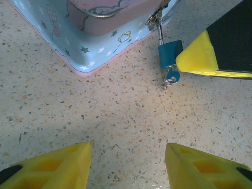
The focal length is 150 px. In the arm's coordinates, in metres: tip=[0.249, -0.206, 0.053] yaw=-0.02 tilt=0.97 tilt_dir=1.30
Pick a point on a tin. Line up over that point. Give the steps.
Tin: at (59, 35)
Going straight down, the gripper lands at: (110, 155)
Error right in the image ≈ -0.055 m
Error up in the image ≈ 0.082 m
Image right, in the arm's axes = (cos(yaw), sin(yaw)) = (cos(-0.02), sin(-0.02)) = (1.000, -0.020)
Image up, in the arm's axes = (-sin(yaw), cos(yaw)) = (0.020, 1.000)
Move = error right × image right + error up × image up = -0.055 × (1.000, -0.020) + 0.082 × (0.020, 1.000) = (-0.053, 0.083) m
Goal = tip + move = (0.249, -0.206) + (-0.053, 0.083) = (0.196, -0.123) m
Length of the move = √((-0.053)² + 0.083²) = 0.098 m
Lined up before the move (within 0.02 m)? 0.098 ≥ 0.02, so no
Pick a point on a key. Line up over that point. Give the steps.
Key: at (172, 76)
Going straight down, the gripper lands at: (110, 155)
Error right in the image ≈ 0.054 m
Error up in the image ≈ 0.076 m
Image right, in the arm's axes = (cos(yaw), sin(yaw)) = (cos(-0.02), sin(-0.02)) = (1.000, -0.020)
Image up, in the arm's axes = (-sin(yaw), cos(yaw)) = (0.020, 1.000)
Move = error right × image right + error up × image up = 0.054 × (1.000, -0.020) + 0.076 × (0.020, 1.000) = (0.056, 0.075) m
Goal = tip + move = (0.249, -0.206) + (0.056, 0.075) = (0.305, -0.131) m
Length of the move = √(0.056² + 0.075²) = 0.094 m
Lined up before the move (within 0.02 m)? 0.094 ≥ 0.02, so no
